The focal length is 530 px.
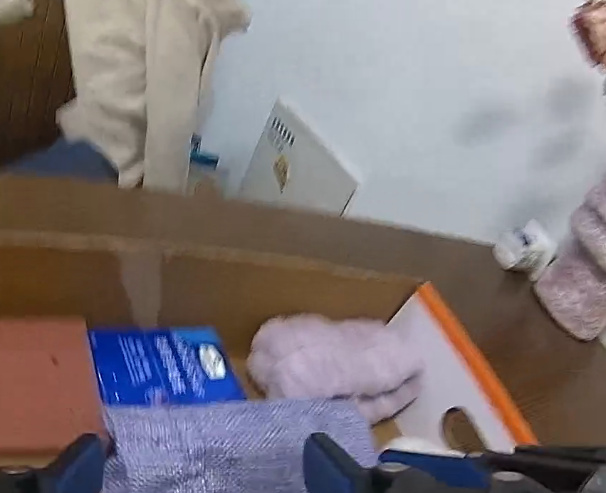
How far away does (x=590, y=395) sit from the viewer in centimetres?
50.1

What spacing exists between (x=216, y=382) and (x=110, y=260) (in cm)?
7.8

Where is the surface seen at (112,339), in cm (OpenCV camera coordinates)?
(-9.2, 4.4, 24.3)

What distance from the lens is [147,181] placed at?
0.889 m

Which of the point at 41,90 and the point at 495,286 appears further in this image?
the point at 41,90

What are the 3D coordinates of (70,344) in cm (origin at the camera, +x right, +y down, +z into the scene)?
(-10.5, 4.3, 22.2)

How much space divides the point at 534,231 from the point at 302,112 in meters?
0.774

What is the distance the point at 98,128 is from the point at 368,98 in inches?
22.70

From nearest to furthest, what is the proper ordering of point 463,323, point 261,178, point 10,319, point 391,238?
1. point 10,319
2. point 463,323
3. point 391,238
4. point 261,178

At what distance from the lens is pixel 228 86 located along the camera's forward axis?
166.1 cm

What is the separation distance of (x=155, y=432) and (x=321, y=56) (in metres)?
1.209

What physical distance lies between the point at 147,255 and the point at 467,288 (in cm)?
39.8

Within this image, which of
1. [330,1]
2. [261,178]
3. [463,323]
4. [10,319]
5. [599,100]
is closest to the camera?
[10,319]

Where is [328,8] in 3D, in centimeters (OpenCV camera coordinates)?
(8.4, -60.1, 125.2)

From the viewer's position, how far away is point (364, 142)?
44.19 inches

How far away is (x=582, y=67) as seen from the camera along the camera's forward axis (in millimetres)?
703

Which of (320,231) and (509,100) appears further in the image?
(509,100)

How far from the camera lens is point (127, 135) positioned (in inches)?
33.00

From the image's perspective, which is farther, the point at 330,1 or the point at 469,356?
the point at 330,1

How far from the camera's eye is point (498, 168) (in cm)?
83.7

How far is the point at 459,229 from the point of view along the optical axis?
899 millimetres

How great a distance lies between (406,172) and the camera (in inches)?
39.93

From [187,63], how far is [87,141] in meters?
0.214
